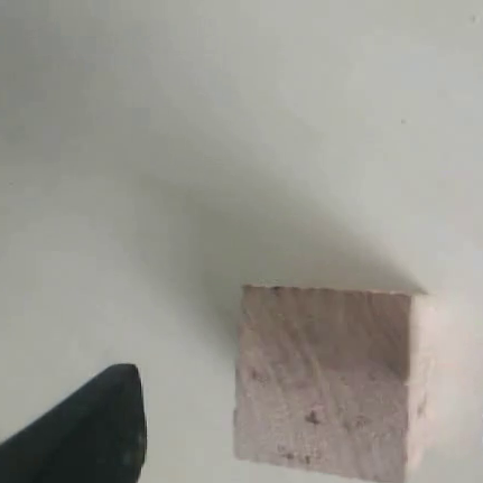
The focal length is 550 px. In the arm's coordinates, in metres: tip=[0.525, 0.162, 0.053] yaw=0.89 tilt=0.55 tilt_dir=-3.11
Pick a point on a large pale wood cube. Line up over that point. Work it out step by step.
Large pale wood cube: at (335, 363)
Spot straight below the gripper: (353, 380)
Offset right in the picture ≈ -0.005 m
Offset up in the picture ≈ 0.004 m
Picture right, in the arm's axes = (cos(yaw), sin(yaw)) = (cos(0.89), sin(0.89)) = (0.629, 0.777)
Picture up, in the arm's axes = (-sin(yaw), cos(yaw)) = (-0.777, 0.629)
Move = offset right × picture right + offset up × picture up = -0.005 × (0.629, 0.777) + 0.004 × (-0.777, 0.629) = (-0.006, -0.001) m
Goal = tip + move = (0.525, 0.162) + (-0.006, -0.001) = (0.519, 0.161) m
Length of the move = √((-0.006)² + (-0.001)²) = 0.006 m
Lined up before the move (within 0.02 m)? 0.006 < 0.02, so yes
